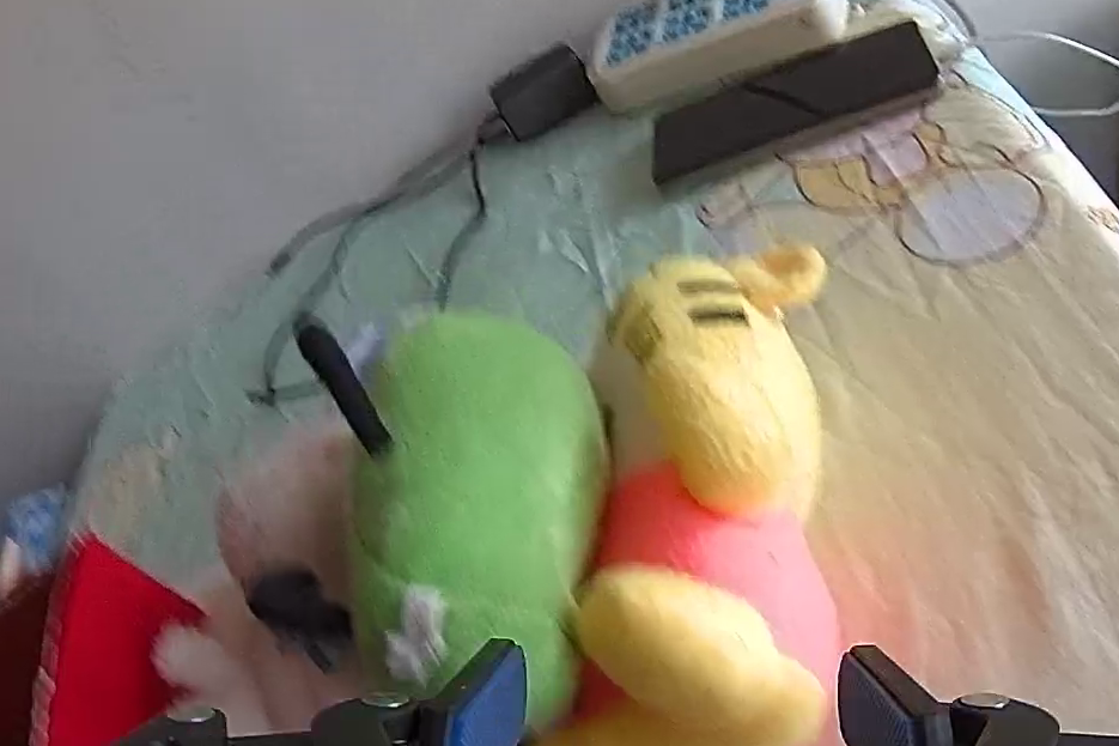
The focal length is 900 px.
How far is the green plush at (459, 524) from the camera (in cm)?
23.0
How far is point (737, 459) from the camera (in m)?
0.230
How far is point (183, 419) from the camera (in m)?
0.617
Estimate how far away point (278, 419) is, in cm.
54.1
